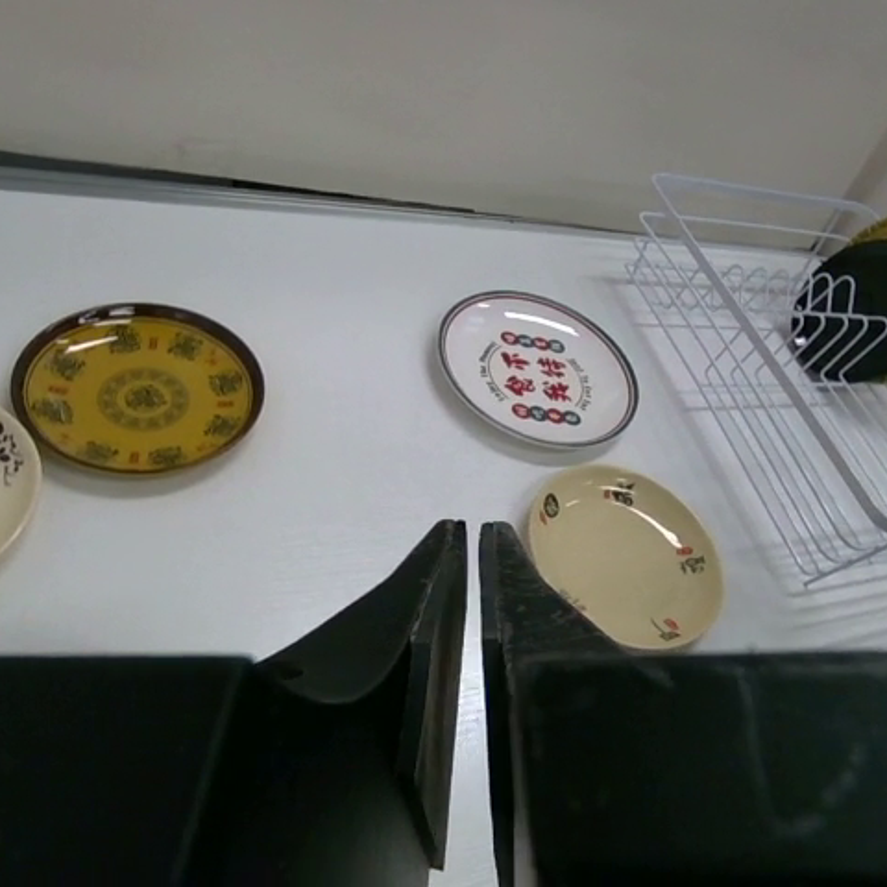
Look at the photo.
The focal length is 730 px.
Horizontal move in the image needed to bring the small cream plate @ 614,540 to the yellow patterned plate @ 130,388: left.
Along the image's vertical axis, the yellow patterned plate @ 130,388 is displaced from the small cream plate @ 614,540 in this direction: up.
